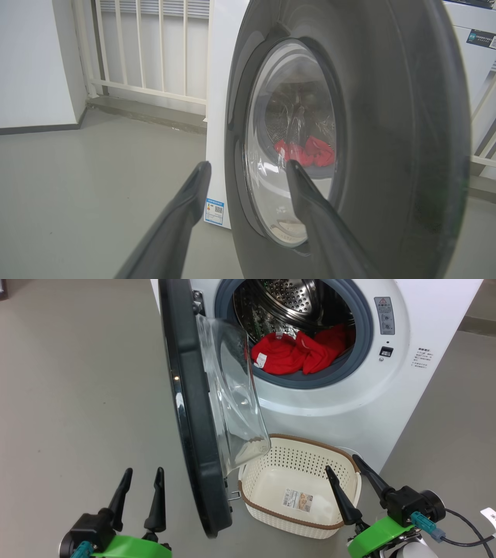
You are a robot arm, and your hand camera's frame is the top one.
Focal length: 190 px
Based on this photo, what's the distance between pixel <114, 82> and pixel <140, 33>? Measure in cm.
The distance is about 36.6 cm.

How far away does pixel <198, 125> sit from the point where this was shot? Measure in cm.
It's roughly 118.9 cm from the lens.

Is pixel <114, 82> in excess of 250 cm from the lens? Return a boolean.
False

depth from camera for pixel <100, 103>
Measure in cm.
Looks like 121.2 cm.

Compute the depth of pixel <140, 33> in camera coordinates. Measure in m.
The camera is 1.024 m from pixel <140, 33>.

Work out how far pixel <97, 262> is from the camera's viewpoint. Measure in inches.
The depth is 19.5 in.

